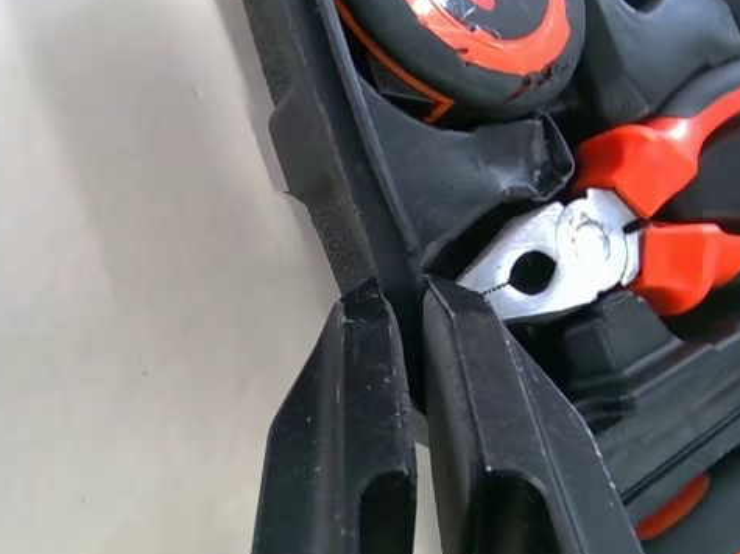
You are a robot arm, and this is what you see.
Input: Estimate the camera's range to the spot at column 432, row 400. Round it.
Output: 8 cm.
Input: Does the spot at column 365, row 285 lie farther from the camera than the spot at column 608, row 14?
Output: No.
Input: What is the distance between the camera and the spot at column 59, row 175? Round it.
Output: 11 cm.
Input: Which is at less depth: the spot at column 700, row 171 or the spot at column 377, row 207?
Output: The spot at column 377, row 207.
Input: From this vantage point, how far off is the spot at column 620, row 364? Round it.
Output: 11 cm.
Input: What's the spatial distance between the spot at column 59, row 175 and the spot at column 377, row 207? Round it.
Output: 6 cm.
